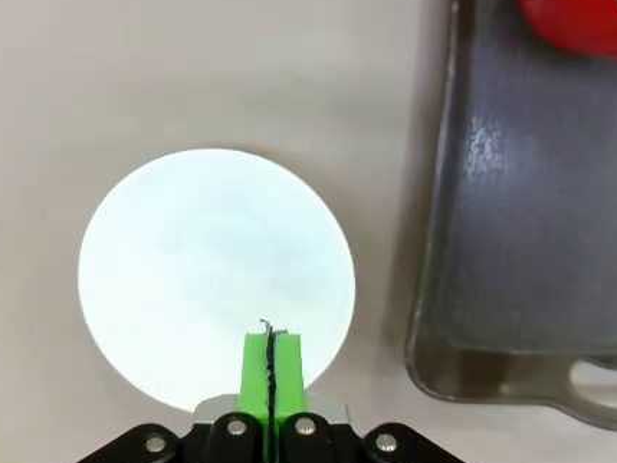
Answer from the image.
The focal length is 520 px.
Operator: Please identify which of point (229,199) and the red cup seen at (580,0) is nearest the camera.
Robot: red cup seen at (580,0)
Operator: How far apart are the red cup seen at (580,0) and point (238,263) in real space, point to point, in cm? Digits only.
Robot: 16.2
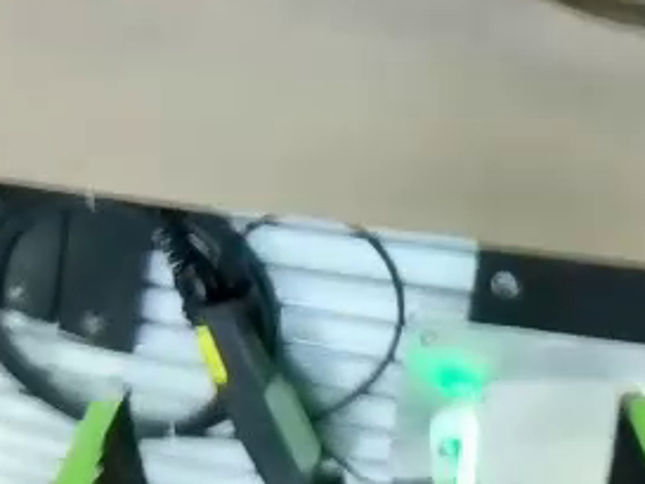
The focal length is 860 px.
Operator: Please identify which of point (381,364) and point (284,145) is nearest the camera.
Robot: point (284,145)
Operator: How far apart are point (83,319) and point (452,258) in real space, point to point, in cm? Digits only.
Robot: 26.3
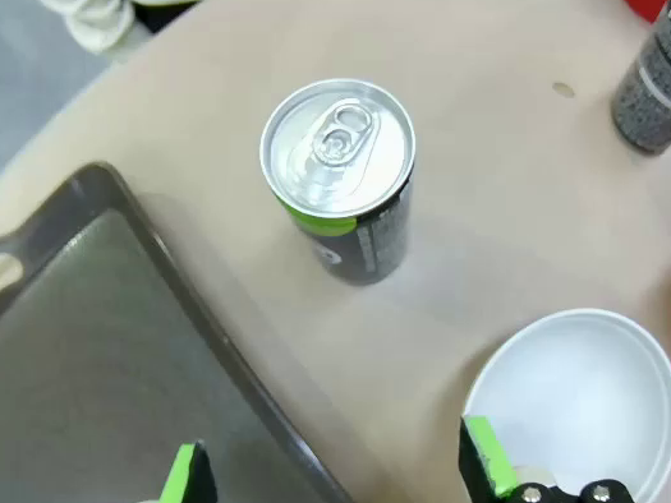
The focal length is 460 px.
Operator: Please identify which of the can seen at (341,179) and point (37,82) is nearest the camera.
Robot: can seen at (341,179)
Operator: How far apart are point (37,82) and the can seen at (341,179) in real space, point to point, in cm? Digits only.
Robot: 161.3
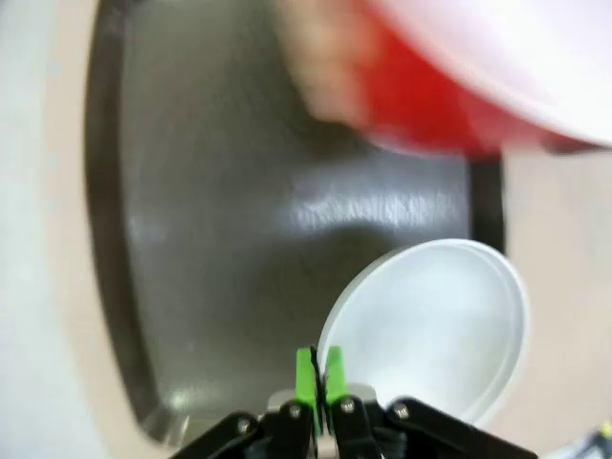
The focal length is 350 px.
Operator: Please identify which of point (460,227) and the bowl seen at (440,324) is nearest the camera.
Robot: bowl seen at (440,324)
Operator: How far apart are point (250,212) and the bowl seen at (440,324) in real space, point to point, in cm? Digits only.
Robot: 13.8
